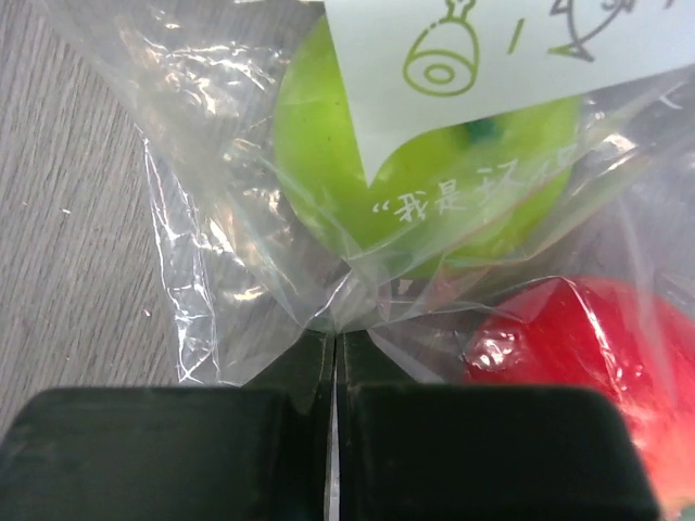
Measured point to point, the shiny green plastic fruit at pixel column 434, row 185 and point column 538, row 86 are 4 cm apart.
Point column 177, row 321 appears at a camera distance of 16 cm.
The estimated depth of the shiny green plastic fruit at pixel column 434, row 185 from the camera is 11 cm.
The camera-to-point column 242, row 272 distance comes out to 15 cm.
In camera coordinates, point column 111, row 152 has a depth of 14 cm.
